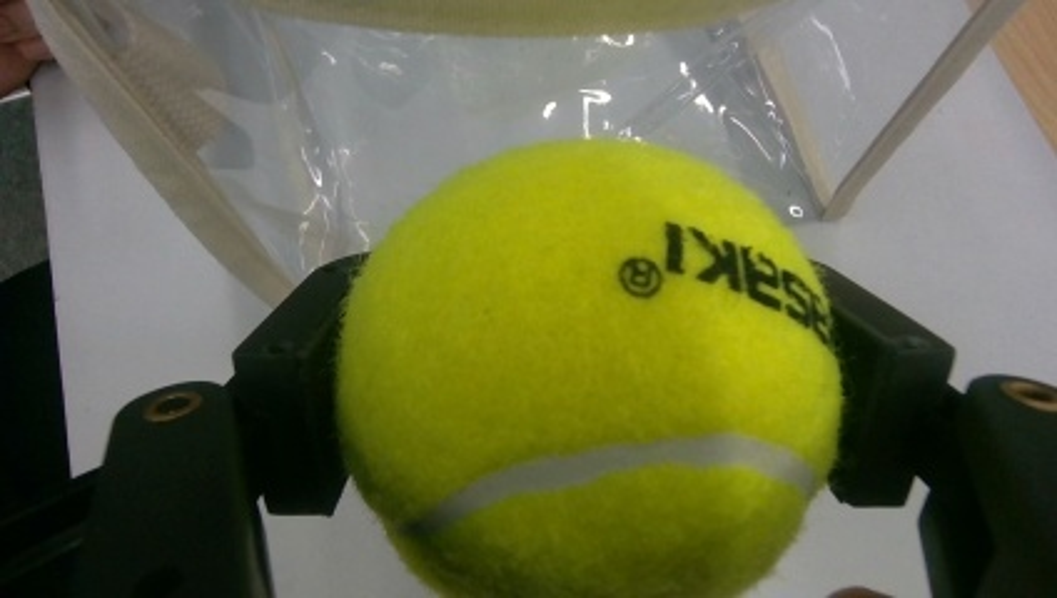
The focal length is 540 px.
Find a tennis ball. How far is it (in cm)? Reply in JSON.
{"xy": [589, 379], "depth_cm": 5.7}
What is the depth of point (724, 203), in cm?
7.1
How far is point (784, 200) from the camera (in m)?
0.261
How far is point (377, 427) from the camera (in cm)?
6.5
